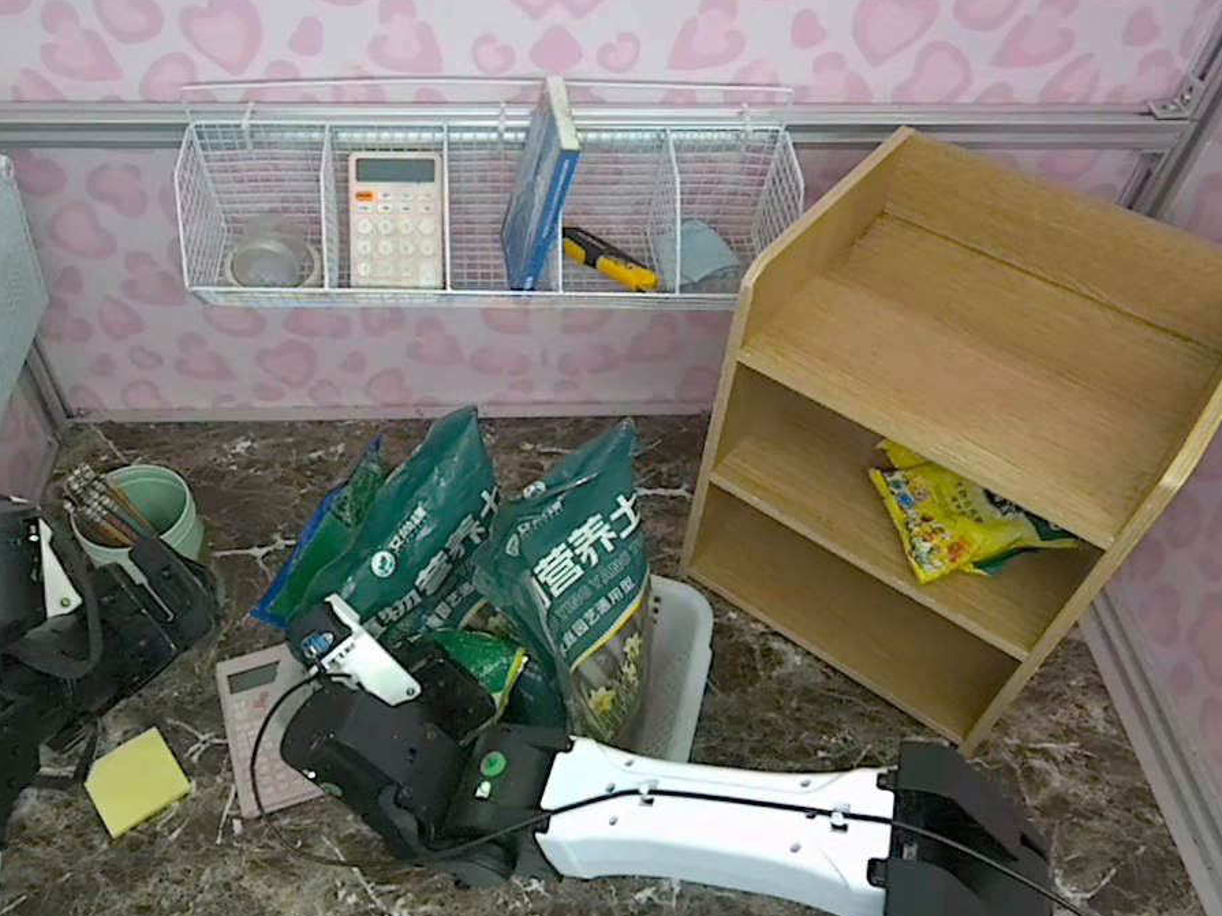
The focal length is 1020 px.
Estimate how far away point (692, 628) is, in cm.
93.0
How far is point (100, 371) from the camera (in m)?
1.223
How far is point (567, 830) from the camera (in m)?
0.538
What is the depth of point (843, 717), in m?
0.975
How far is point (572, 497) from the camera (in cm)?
78.1
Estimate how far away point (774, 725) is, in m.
0.972
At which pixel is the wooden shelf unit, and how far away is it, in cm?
(957, 396), 79.5 cm
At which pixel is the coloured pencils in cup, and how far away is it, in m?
(109, 512), 0.933 m
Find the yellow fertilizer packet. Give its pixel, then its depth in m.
(948, 524), 0.864 m
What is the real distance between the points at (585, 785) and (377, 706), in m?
0.128
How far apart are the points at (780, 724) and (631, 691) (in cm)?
21.3
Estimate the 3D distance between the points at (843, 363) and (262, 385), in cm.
70.5
